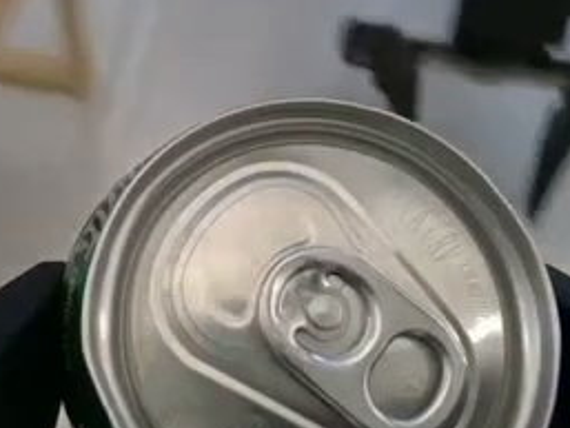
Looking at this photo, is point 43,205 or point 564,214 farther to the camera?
point 564,214

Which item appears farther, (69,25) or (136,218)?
(69,25)

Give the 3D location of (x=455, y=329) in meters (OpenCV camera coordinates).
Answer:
(0.020, 0.014, 0.089)

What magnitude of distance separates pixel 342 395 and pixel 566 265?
16.12 inches

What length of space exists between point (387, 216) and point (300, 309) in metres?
0.016

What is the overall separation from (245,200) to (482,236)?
0.030 m

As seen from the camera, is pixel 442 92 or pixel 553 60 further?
pixel 442 92

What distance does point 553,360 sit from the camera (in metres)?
0.088

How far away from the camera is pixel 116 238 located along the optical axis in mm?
85

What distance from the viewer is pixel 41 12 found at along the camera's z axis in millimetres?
500

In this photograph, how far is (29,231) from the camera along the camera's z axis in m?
0.415

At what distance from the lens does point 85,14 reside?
0.507m

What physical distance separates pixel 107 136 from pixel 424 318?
1.302 ft

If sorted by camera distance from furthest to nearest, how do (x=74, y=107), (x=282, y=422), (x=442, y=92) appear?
(x=442, y=92), (x=74, y=107), (x=282, y=422)

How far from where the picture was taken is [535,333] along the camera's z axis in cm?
9.1

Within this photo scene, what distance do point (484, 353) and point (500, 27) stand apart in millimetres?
347

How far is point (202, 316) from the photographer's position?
0.084 metres

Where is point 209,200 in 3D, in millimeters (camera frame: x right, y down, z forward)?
(-10, -2, 88)

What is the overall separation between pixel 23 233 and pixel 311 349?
1.200 ft

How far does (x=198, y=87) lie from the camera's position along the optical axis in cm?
48.6

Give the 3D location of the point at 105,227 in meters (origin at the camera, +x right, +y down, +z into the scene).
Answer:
(-0.022, 0.002, 0.085)

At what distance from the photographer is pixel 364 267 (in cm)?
8.7

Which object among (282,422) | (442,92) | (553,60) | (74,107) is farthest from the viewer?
(442,92)
